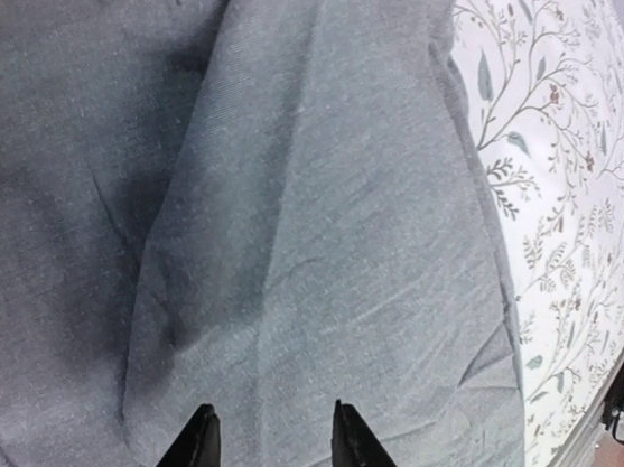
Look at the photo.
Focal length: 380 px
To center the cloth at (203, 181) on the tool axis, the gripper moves 2.5 centimeters left and 4.6 centimeters up.
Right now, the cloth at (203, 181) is 7.9 centimeters from the gripper tips.
